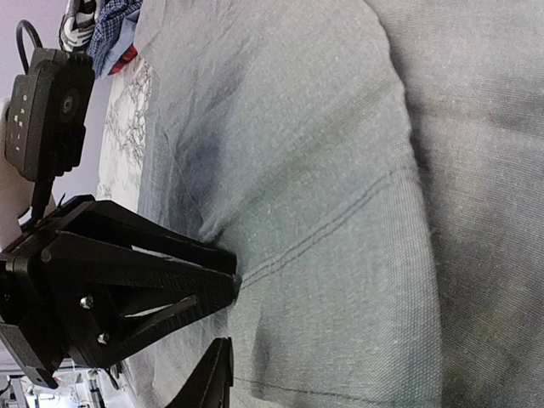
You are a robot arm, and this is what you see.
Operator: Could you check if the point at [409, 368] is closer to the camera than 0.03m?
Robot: no
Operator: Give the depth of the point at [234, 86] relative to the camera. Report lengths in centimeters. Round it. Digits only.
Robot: 14
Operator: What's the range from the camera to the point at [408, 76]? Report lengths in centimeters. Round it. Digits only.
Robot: 8
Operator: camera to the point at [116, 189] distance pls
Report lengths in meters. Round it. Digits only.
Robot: 0.38
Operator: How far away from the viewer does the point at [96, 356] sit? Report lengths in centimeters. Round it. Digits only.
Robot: 10
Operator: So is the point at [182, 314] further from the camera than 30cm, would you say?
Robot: no
